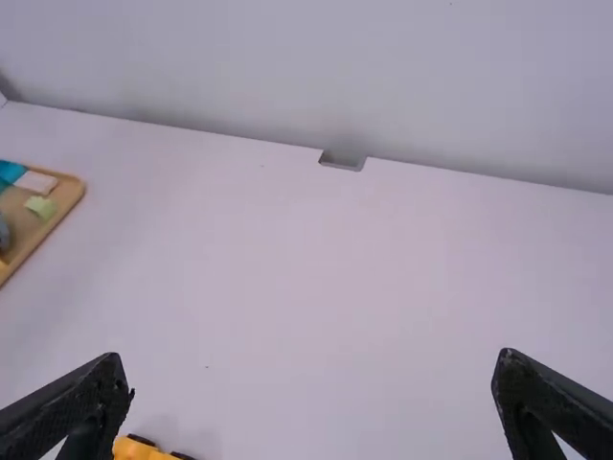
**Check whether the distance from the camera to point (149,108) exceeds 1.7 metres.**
nope

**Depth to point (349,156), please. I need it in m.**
Roughly 0.543 metres.

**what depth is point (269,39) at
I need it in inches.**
About 18.8 inches.

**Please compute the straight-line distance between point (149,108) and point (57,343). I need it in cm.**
Approximately 42.6 centimetres.

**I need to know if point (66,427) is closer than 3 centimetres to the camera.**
nope

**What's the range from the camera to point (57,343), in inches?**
Point (57,343) sits about 16.8 inches away.

